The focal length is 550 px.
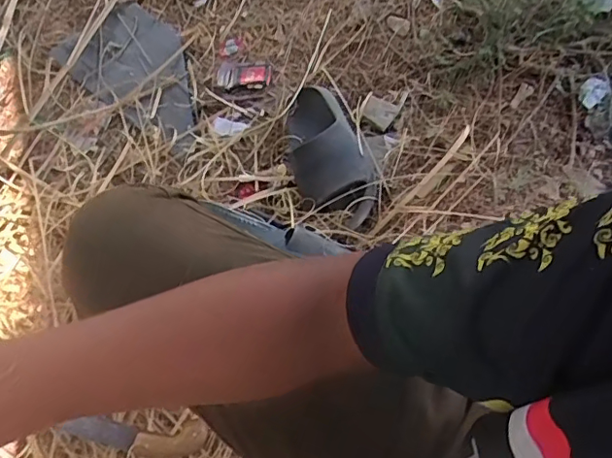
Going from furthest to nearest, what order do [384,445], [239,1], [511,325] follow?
1. [239,1]
2. [384,445]
3. [511,325]

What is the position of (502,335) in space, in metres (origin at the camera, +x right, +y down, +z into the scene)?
(0.091, 0.049, 0.254)

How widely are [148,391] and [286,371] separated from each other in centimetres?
8.2

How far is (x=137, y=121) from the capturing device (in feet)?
3.19

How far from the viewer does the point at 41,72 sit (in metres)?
1.04

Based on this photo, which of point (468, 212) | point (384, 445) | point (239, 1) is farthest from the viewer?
point (239, 1)

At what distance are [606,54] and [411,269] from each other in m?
0.76

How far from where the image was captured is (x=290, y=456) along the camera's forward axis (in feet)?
1.35

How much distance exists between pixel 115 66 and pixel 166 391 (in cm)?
86.5

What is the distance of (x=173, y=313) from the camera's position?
0.33 metres

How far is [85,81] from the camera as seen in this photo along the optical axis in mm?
1036

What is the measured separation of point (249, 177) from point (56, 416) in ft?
2.08

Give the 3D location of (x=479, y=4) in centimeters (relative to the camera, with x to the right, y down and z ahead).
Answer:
(28.6, -37.0, 90.2)

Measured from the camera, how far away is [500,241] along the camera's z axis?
0.27 metres

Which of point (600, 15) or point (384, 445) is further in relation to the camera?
point (600, 15)

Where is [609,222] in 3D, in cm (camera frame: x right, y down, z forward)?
(12.7, -0.3, 22.9)

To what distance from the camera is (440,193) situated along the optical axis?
0.86m

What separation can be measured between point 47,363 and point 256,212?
0.57m

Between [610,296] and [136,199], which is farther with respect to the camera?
[136,199]

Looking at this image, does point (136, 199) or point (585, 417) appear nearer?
point (585, 417)

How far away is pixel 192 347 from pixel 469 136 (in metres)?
0.69

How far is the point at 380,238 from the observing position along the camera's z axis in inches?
33.27

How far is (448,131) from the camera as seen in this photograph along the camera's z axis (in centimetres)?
89.2
